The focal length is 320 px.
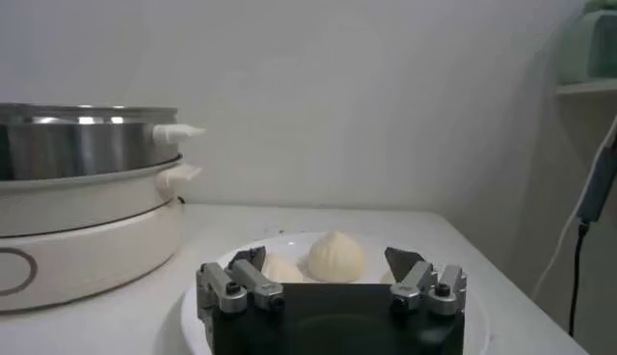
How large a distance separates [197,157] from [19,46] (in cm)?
44.5

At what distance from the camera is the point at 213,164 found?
0.733 m

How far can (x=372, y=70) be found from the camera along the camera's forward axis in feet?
2.177

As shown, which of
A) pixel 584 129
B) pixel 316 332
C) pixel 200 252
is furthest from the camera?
pixel 584 129

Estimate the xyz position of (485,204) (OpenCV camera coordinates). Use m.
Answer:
(0.395, 0.054, 0.725)

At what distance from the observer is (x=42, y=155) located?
0.309 meters

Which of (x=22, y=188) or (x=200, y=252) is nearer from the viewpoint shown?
(x=22, y=188)

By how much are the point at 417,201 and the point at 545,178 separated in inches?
11.07

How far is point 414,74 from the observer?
25.94 inches

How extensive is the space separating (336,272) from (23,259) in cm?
33.7

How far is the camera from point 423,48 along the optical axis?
0.645m

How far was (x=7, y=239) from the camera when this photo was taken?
318 mm

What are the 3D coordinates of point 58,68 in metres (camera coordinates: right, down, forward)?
(-0.561, -0.250, 0.700)

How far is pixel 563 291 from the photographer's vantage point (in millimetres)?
729

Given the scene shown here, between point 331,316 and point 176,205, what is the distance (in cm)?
37.9

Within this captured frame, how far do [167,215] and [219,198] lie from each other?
31.8 cm

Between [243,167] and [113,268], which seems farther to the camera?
[243,167]

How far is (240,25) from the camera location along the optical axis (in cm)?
66.2

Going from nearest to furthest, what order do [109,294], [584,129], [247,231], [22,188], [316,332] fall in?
[316,332]
[22,188]
[109,294]
[247,231]
[584,129]

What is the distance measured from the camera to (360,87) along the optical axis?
2.208 feet

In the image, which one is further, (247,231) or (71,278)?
(247,231)

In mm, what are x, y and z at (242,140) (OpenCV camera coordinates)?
(-156, -91, 716)

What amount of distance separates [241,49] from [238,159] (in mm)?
235
